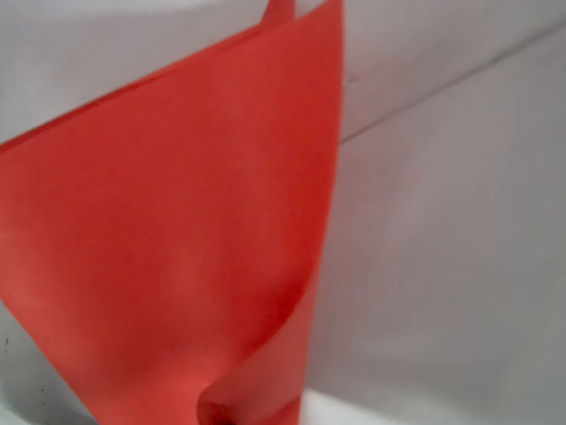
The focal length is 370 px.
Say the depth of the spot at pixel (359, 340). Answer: approx. 98 mm
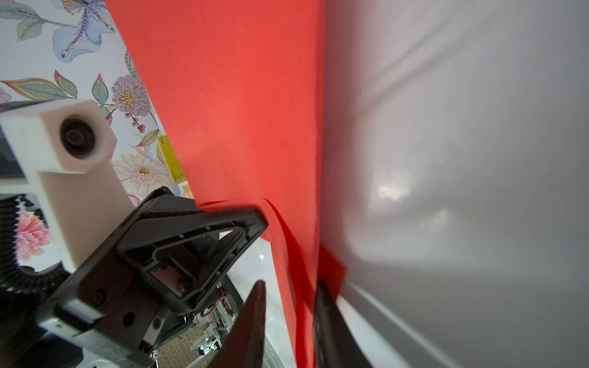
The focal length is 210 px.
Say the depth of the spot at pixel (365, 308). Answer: approx. 84 mm
